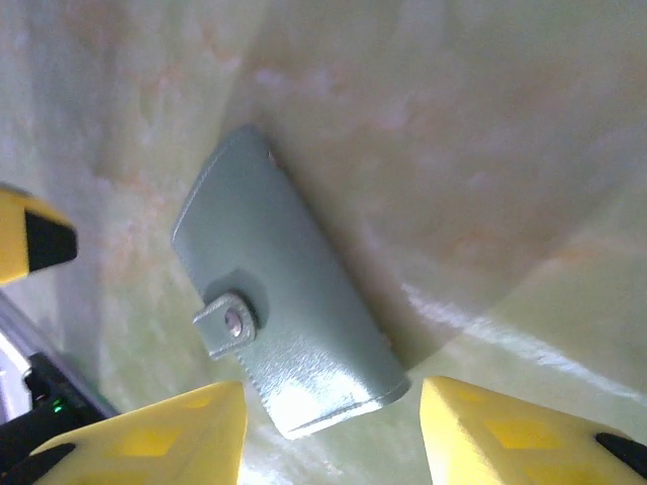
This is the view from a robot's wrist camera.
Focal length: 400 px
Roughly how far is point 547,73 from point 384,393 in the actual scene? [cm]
Approximately 9.8 cm.
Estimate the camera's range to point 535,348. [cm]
Around 10.8 cm.
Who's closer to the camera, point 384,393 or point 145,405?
Point 384,393 is closer.
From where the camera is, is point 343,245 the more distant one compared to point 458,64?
Yep.
